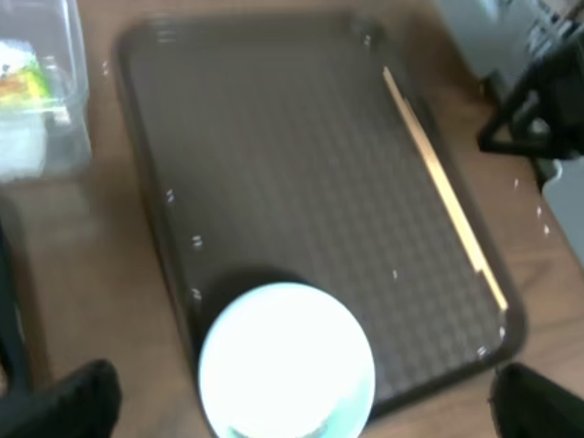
Give the 3D distance separating the spot at pixel [11, 380] and the spot at pixel [450, 118].
A: 0.47 meters B: 0.23 meters C: 0.95 meters D: 0.11 meters
Answer: A
Which lies at the greater depth: the spot at pixel [11, 380] or the spot at pixel [424, 292]?
A: the spot at pixel [11, 380] B: the spot at pixel [424, 292]
Answer: B
Is the spot at pixel [450, 118] nearer the camera than the spot at pixel [259, 204] is?
A: No B: Yes
Answer: A
Distance of the spot at pixel [302, 305] from the lens?
A: 0.19 meters B: 0.11 meters C: 0.33 meters
Answer: C
How far away from the viewer does the spot at pixel [446, 233] sit?
A: 1.35 meters B: 0.43 meters C: 0.76 meters
Answer: B
